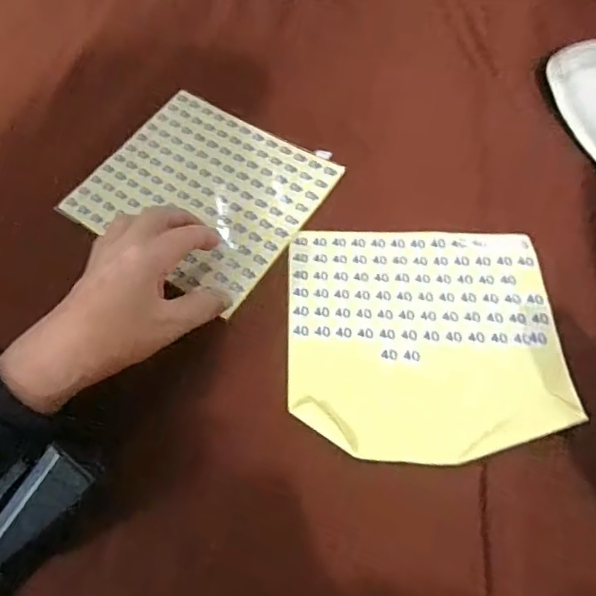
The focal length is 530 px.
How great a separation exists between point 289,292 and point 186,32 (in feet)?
1.036

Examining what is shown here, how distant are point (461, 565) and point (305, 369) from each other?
0.128 metres

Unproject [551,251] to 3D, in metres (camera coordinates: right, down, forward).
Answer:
(0.177, -0.036, 0.404)

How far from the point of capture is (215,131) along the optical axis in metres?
0.432

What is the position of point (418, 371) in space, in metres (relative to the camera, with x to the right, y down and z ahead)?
(0.073, 0.043, 0.351)

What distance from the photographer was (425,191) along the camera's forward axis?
43.2cm

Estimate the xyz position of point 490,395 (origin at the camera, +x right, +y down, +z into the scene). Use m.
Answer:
(0.113, 0.056, 0.345)

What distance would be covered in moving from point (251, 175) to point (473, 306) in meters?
0.186

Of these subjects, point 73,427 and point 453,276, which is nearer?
point 73,427

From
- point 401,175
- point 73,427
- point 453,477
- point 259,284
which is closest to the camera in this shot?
point 73,427

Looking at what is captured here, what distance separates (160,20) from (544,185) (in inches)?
15.46

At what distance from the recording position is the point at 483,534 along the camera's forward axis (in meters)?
0.315

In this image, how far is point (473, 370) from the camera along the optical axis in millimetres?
353

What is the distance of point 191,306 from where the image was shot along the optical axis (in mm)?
317

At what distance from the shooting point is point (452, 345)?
36.0 centimetres

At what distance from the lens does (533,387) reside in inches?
13.62

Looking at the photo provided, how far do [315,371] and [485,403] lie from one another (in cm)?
10.1

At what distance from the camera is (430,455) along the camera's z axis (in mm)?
327

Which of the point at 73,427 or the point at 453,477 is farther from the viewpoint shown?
the point at 453,477

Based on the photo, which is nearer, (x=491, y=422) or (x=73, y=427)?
(x=73, y=427)

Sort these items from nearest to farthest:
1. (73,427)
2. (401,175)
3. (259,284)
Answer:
(73,427), (259,284), (401,175)

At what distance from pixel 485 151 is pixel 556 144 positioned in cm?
5.2

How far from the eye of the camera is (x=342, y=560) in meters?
0.312
